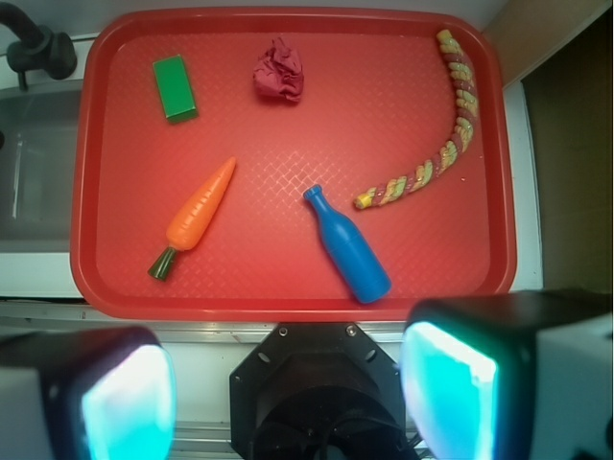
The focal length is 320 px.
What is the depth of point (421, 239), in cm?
31.2
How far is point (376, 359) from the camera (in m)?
0.288
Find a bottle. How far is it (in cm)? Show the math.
Location: (349, 251)
Edge pixels: (310, 188), (379, 299)
Apparent size = sqrt((379 - 310)^2 + (299 - 188)^2) = 131 px
Physical size: about 12.2 cm
Distance from the camera = focal length * physical size / apparent size = 320 * 12.2 / 131 = 29.8 cm
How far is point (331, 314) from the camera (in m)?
0.291
